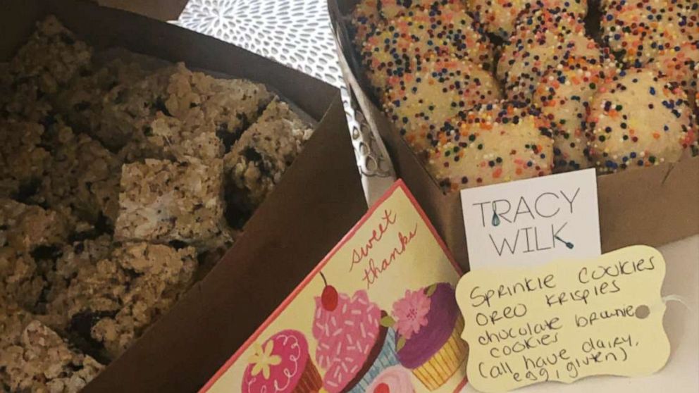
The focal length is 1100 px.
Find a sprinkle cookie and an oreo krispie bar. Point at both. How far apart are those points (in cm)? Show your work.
Sprinkle cookie: pixel (492, 147), depth ≈ 54.1 cm
Oreo krispie bar: pixel (123, 294), depth ≈ 49.4 cm
Offset in the image plane ≈ 18.5 cm
Depth offset = 54.1 − 49.4 = 4.7 cm
Distance = √(offset in the image plane² + depth offset²) = √(18.5² + 4.7²) = 19.1 cm
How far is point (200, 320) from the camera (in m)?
0.49
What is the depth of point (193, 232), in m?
0.51
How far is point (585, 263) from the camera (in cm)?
52.0
